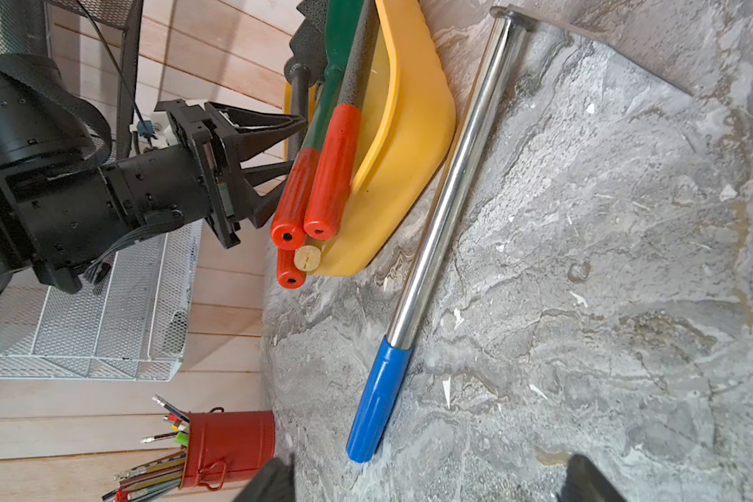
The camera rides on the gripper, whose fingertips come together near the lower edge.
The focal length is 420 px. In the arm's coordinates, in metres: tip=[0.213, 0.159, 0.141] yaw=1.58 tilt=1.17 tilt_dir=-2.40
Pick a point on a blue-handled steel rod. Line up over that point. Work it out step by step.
Blue-handled steel rod: pixel (434, 250)
Where the gripper would land: (722, 441)
Gap right in the picture ≈ -0.171 m
Gap up in the picture ≈ 0.110 m
Picture right, in the arm's axes = (cos(yaw), sin(yaw)) = (cos(1.58), sin(1.58)) = (-0.009, 1.000)
Picture up, in the arm's axes = (-sin(yaw), cos(yaw)) = (-1.000, -0.009)
Move = gap right × picture right + gap up × picture up = -0.171 × (-0.009, 1.000) + 0.110 × (-1.000, -0.009) = (-0.108, -0.172) m
Target = tip + move = (0.213, 0.159) + (-0.108, -0.172) = (0.105, -0.013) m
Distance to move = √((-0.108)² + (-0.172)²) = 0.203 m
Lined up before the move (within 0.02 m)? 0.203 ≥ 0.02, so no
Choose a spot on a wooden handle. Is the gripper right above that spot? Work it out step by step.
Wooden handle: pixel (335, 169)
Where the gripper would land: (722, 441)
Gap right in the picture ≈ -0.192 m
Gap up in the picture ≈ 0.161 m
Picture right, in the arm's axes = (cos(yaw), sin(yaw)) = (cos(1.58), sin(1.58)) = (-0.009, 1.000)
Picture up, in the arm's axes = (-sin(yaw), cos(yaw)) = (-1.000, -0.009)
Move = gap right × picture right + gap up × picture up = -0.192 × (-0.009, 1.000) + 0.161 × (-1.000, -0.009) = (-0.159, -0.193) m
Target = tip + move = (0.213, 0.159) + (-0.159, -0.193) = (0.054, -0.034) m
Distance to move = √((-0.159)² + (-0.193)²) = 0.250 m
Lined up (within 0.02 m)? 0.250 ≥ 0.02, so no
